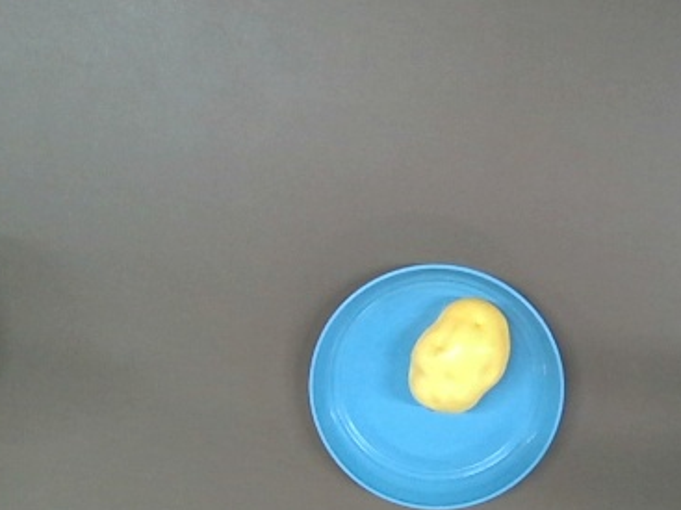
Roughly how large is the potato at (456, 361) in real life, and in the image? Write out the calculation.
True span ≈ 9.2 cm
Edge pixels: (420, 404), (500, 311)
Span in the image = sqrt((500 - 420)^2 + (404 - 311)^2) = 123 px
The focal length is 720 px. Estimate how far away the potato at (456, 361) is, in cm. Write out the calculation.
Distance = focal length * true span / span in the image = 720 * 9.2 / 123 = 53.9 cm
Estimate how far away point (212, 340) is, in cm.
58.1
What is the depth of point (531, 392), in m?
0.568
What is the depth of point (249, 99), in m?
0.549
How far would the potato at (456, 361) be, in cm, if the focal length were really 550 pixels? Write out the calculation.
Distance = focal length * true span / span in the image = 550 * 9.2 / 123 = 41.1 cm
